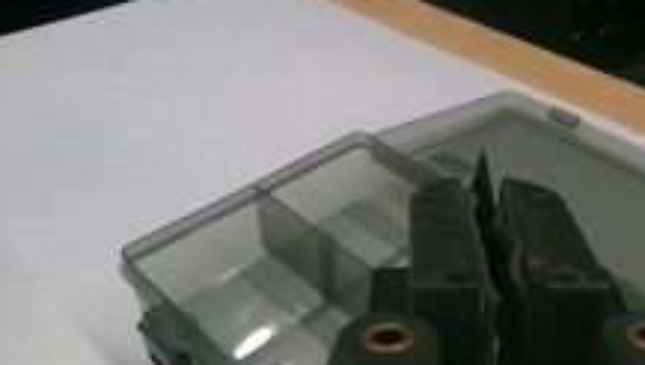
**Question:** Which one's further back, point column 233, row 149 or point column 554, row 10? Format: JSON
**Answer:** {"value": "point column 554, row 10"}

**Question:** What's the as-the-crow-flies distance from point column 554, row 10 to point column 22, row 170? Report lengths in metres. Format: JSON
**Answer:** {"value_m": 1.438}

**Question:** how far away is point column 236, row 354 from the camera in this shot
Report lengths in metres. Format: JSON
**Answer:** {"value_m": 0.269}

